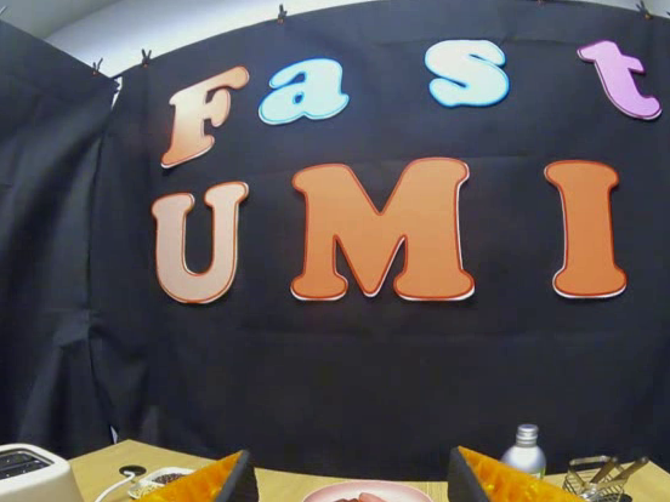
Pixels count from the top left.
Operator: I want the one farther from the camera, the small bottle at [524, 451] or the surface at [214, 358]. Answer in a sentence.
Robot: Of the small bottle at [524, 451] and the surface at [214, 358], the one farther from the camera is the surface at [214, 358].
Operator: I want the one farther from the camera, the surface at [558, 147] or the surface at [174, 283]. Answer in a sentence.
Robot: Of the surface at [558, 147] and the surface at [174, 283], the one farther from the camera is the surface at [174, 283].
Operator: I want the one farther from the camera, the surface at [142, 326] or the surface at [391, 273]. Answer in a sentence.
Robot: Of the surface at [142, 326] and the surface at [391, 273], the one farther from the camera is the surface at [142, 326].
Operator: I want the one farther from the camera, the surface at [240, 95] or the surface at [364, 129]. Answer in a sentence.
Robot: Of the surface at [240, 95] and the surface at [364, 129], the one farther from the camera is the surface at [240, 95].
Operator: what's the real distance the surface at [142, 326] to the small bottle at [524, 451]
Answer in a sentence.
Robot: The vector from the surface at [142, 326] to the small bottle at [524, 451] has a length of 99.1 centimeters.
